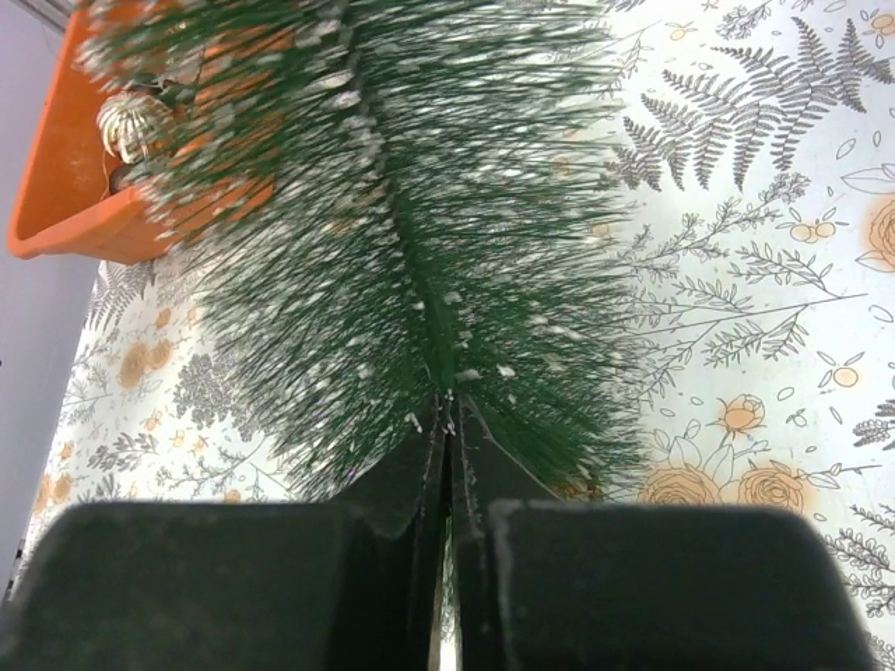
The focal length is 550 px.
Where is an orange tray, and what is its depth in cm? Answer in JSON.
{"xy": [73, 161], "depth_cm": 54.3}
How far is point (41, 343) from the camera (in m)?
0.647
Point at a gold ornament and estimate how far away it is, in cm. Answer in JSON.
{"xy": [132, 119], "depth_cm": 55.4}
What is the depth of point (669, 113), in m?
0.333
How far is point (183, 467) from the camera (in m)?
0.456
